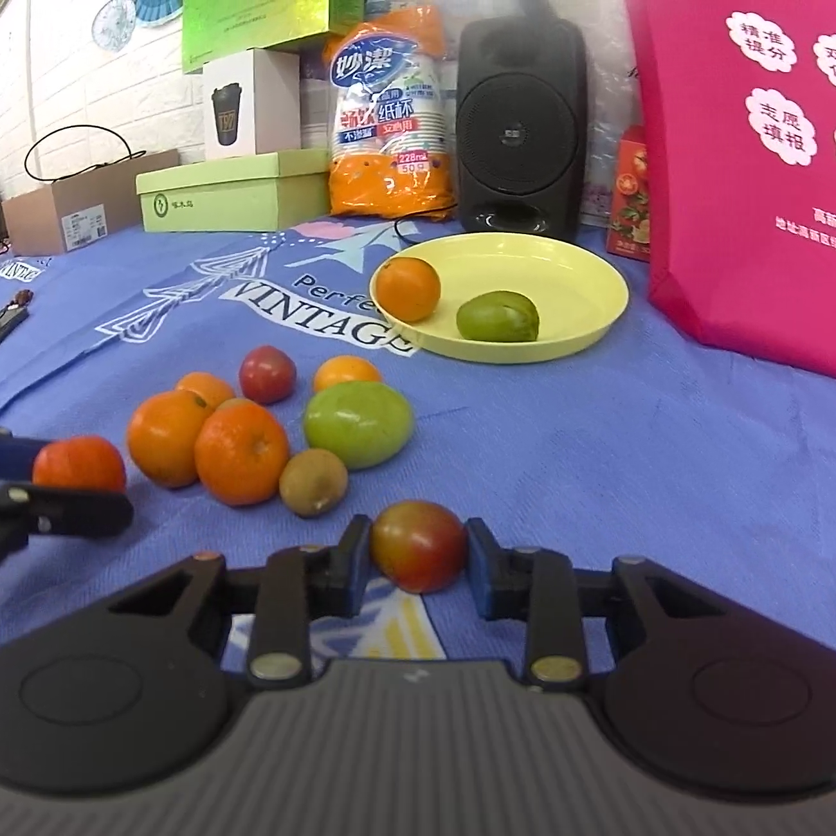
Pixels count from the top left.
What would you say the width of the kiwi near [315, 480] is? Roughly is fine.
3 centimeters wide.
how big is the green fruit near [501, 314] lengthwise
Roughly is fine.
Best guess, 5 centimeters.
how far apart the yellow plate near [579, 294] and the kiwi near [315, 480]
Roughly is fine.
Estimated: 28 centimeters.
The yellow plate or the cardboard box near [251, 91]: which one is farther away from the camera?
The cardboard box is more distant.
Which one is closer up, the green fruit near [501, 314] or the kiwi near [315, 480]?
That would be the kiwi.
